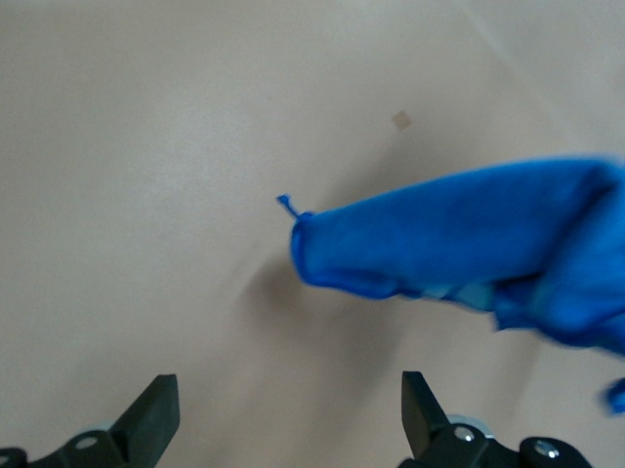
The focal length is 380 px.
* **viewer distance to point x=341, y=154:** 51.2 cm
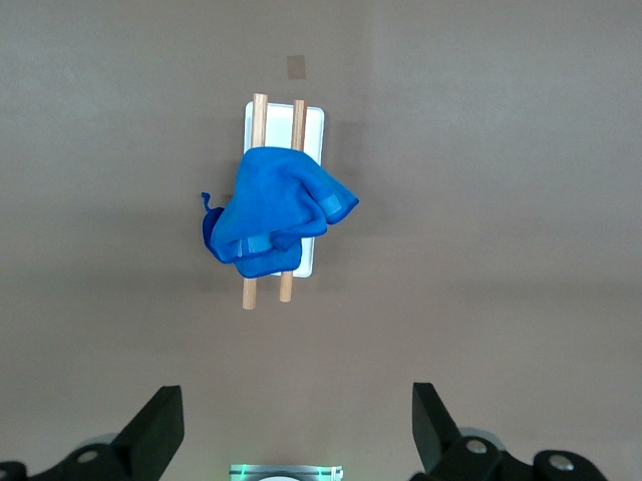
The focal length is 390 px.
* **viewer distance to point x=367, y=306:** 60.4 cm
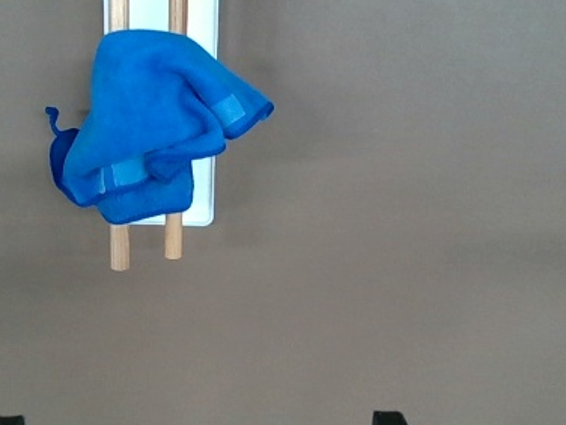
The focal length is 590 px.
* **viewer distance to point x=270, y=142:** 58.3 cm
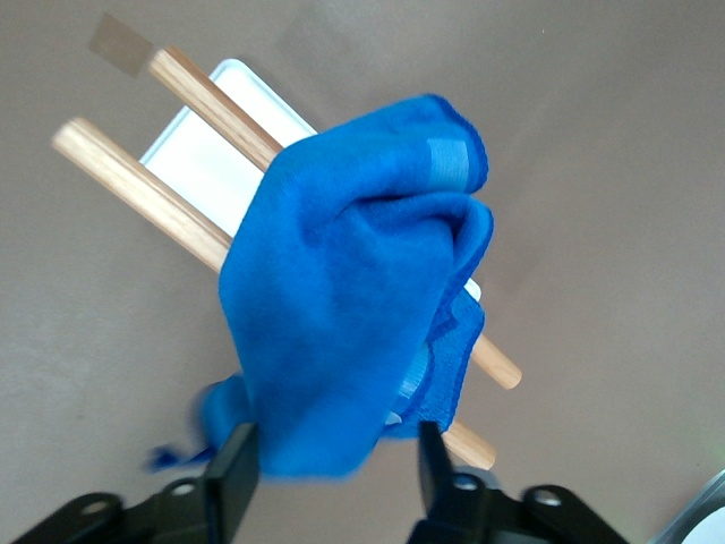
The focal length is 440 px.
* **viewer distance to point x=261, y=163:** 19.1 cm
